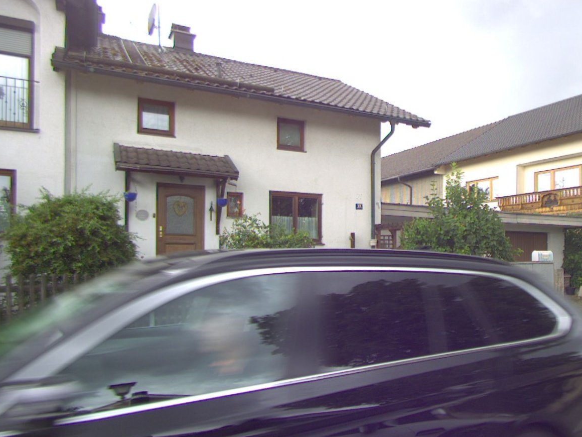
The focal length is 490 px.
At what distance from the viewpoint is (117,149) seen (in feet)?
35.5

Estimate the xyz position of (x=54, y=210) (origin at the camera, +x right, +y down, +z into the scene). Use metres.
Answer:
(-3.18, -0.09, 7.27)

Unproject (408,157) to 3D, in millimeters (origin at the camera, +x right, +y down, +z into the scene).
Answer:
(8613, -4275, 35663)

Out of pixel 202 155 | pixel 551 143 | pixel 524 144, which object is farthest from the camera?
pixel 524 144

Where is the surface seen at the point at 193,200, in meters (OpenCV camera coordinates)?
(-2.21, -0.39, 11.97)

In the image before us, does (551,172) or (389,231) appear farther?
(551,172)

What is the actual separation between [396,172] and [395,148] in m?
12.1

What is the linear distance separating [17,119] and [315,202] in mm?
6575

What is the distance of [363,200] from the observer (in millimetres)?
13453

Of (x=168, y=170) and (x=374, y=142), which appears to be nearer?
(x=168, y=170)

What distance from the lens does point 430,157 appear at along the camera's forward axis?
30953 mm

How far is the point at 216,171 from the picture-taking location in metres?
11.0

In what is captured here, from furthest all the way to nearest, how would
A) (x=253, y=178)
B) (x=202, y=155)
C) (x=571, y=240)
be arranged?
(x=571, y=240), (x=253, y=178), (x=202, y=155)

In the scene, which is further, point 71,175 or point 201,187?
point 201,187

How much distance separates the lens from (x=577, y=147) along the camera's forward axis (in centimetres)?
2100

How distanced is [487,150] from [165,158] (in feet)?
67.1

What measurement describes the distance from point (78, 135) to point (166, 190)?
201cm

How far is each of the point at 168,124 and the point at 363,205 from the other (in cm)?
526

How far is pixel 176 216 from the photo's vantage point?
1185cm

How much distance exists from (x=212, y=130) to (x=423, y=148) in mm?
26869

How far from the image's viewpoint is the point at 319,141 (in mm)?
13041

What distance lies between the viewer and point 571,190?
22.1 metres

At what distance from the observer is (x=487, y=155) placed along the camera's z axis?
26195 mm
